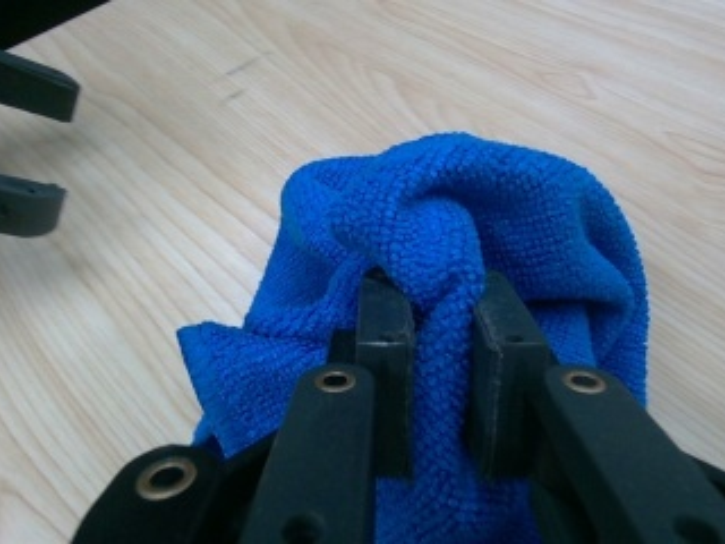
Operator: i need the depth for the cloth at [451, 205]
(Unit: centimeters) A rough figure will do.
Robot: 10 centimeters
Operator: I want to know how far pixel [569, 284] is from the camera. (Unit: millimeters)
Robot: 100 millimeters
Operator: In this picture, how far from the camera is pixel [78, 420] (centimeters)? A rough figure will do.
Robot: 18 centimeters
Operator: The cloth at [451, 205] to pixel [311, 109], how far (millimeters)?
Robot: 180 millimeters
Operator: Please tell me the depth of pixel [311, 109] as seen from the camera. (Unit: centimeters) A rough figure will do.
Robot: 26 centimeters
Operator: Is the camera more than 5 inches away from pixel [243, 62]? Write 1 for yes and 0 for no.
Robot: 1
